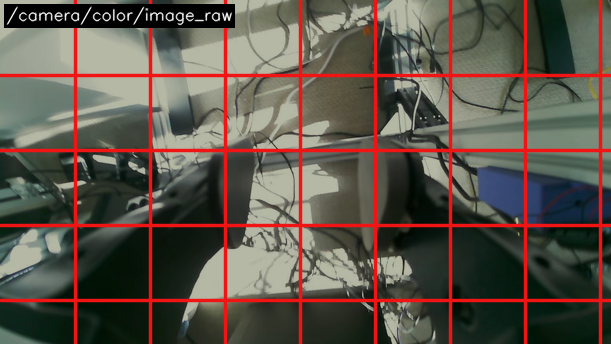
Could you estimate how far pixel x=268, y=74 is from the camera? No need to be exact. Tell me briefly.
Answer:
Depth: 0.59 m.
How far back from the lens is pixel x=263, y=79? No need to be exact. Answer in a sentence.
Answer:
That's 0.59 m.
